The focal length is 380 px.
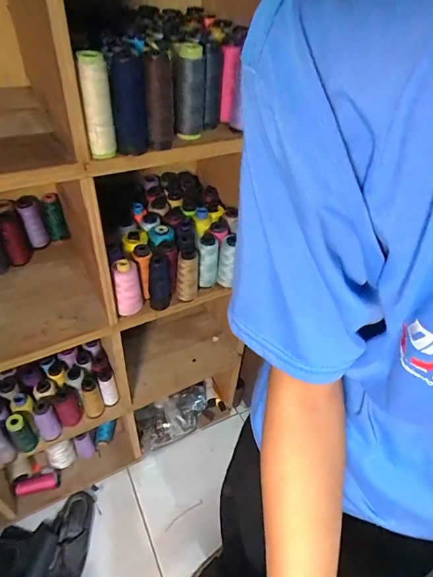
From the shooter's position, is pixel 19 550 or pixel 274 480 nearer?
pixel 274 480

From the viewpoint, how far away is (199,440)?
4.149 ft

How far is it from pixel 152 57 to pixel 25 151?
252 millimetres

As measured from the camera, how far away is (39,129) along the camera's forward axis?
0.54 m

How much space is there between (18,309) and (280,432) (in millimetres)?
611

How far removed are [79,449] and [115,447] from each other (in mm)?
107

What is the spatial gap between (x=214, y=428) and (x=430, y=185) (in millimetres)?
1250

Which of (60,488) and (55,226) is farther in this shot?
(60,488)

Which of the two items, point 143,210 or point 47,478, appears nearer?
point 143,210

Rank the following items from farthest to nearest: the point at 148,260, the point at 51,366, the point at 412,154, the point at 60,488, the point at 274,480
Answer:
the point at 60,488 → the point at 51,366 → the point at 148,260 → the point at 274,480 → the point at 412,154

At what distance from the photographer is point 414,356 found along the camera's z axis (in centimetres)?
23.1

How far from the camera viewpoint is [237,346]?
3.584ft

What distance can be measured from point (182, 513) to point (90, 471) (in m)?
0.30

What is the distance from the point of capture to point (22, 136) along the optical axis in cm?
53.0

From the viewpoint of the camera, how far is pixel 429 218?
0.17 meters

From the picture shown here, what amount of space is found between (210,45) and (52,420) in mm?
794

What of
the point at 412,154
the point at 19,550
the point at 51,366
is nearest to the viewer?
the point at 412,154

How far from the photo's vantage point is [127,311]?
2.345 ft

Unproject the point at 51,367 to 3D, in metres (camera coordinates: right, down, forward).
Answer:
(-0.385, 0.185, 0.883)

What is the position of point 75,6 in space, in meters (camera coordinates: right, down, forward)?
(-0.142, -0.283, 0.379)

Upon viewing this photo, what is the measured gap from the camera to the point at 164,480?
117.9cm

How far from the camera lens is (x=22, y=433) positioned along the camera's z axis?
2.674ft

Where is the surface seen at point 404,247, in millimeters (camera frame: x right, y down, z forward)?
(91, -20, 184)
